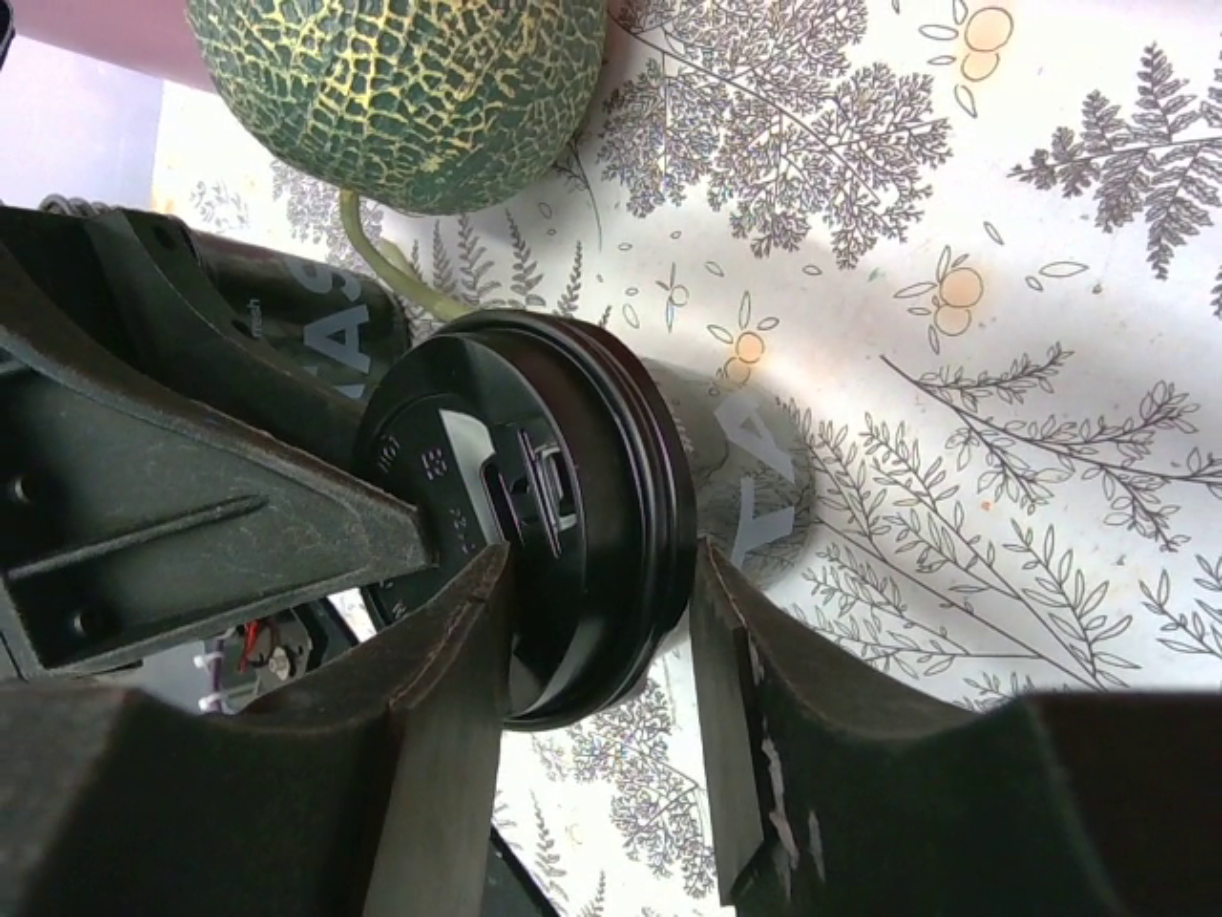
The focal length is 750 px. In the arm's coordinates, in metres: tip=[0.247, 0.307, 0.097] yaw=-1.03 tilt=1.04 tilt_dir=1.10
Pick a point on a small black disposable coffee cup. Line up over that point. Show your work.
Small black disposable coffee cup: pixel (524, 428)
Where the gripper would land: (604, 563)
Offset right in the image ≈ -0.005 m
Offset up in the image ≈ 0.026 m
Image right, in the arm's axes = (cos(yaw), sin(yaw)) = (cos(-1.03), sin(-1.03)) = (0.515, -0.857)
Image up, in the arm's axes = (-sin(yaw), cos(yaw)) = (0.857, 0.515)
Move = offset right × image right + offset up × image up = -0.005 × (0.515, -0.857) + 0.026 × (0.857, 0.515) = (0.020, 0.018) m
New position = tip + move = (0.247, 0.307) + (0.020, 0.018) = (0.267, 0.325) m
Length of the move = √(0.020² + 0.018²) = 0.027 m
Lined up already (within 0.02 m)? 0.027 ≥ 0.02, so no
